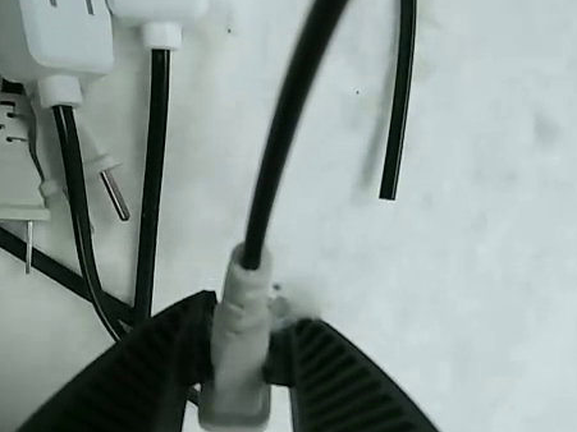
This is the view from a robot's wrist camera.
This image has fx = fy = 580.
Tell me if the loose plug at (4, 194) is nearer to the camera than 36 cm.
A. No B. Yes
B. Yes
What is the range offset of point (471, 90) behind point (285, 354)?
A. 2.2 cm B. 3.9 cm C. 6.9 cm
C. 6.9 cm
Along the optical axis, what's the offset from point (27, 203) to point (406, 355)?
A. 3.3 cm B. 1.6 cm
A. 3.3 cm
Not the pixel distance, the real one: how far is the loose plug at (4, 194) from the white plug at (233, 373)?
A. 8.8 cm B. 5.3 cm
A. 8.8 cm
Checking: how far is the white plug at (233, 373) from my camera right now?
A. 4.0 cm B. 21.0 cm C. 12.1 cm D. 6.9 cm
C. 12.1 cm
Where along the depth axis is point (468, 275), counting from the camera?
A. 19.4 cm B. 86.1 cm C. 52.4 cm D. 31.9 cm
A. 19.4 cm
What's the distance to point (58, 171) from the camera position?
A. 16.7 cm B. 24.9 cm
A. 16.7 cm
